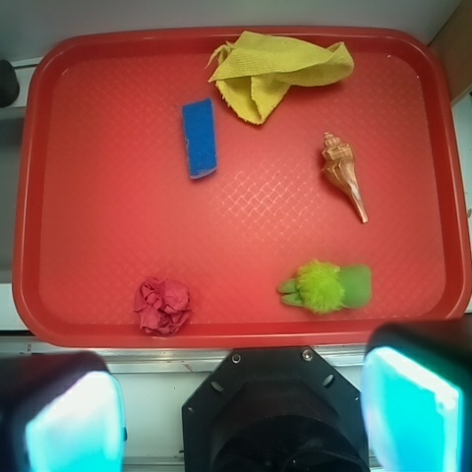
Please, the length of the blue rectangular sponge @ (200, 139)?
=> 6.8 cm or so.
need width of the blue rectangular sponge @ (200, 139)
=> 2.7 cm
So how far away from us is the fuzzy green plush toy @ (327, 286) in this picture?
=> 25.7 cm.
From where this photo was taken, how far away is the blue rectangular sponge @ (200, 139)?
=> Somewhere near 28.4 cm.
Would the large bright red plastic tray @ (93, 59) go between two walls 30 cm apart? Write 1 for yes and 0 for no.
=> 0
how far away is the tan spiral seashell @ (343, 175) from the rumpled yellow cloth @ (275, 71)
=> Roughly 10.8 cm in a straight line.
